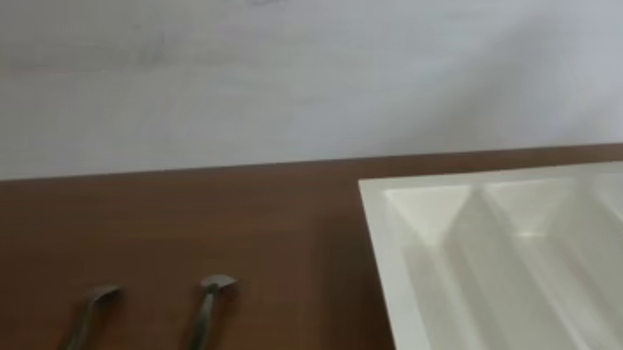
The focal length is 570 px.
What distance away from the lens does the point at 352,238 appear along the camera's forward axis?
0.486 metres

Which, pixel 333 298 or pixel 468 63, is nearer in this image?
pixel 333 298

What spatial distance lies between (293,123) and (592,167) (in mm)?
300

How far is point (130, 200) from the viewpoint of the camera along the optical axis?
1.905 ft

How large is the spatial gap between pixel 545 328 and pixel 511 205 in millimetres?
153

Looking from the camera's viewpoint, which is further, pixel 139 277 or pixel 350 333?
pixel 139 277

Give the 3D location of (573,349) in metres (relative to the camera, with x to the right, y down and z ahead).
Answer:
(0.138, 0.091, 0.286)

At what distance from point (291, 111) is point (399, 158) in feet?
0.422

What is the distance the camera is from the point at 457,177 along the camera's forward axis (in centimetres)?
45.5

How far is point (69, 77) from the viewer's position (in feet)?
1.953

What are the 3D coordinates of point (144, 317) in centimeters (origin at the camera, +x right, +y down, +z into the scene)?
(-12.0, 10.3, 40.6)

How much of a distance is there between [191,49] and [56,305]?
282 mm

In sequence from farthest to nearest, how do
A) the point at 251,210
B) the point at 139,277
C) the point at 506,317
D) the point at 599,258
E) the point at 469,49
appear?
the point at 469,49, the point at 251,210, the point at 139,277, the point at 599,258, the point at 506,317

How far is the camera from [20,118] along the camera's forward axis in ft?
2.006

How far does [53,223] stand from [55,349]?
19.2 cm

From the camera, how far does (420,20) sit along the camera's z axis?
573mm

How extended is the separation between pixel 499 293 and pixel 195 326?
0.212 m

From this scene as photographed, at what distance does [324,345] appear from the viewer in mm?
366

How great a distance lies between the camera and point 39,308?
0.424 metres

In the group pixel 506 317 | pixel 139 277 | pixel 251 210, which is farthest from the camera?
pixel 251 210

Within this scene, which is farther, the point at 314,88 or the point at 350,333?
the point at 314,88

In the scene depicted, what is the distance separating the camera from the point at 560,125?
0.617 metres

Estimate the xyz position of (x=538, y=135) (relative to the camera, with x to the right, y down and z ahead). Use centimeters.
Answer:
(25.0, -4.3, 62.2)
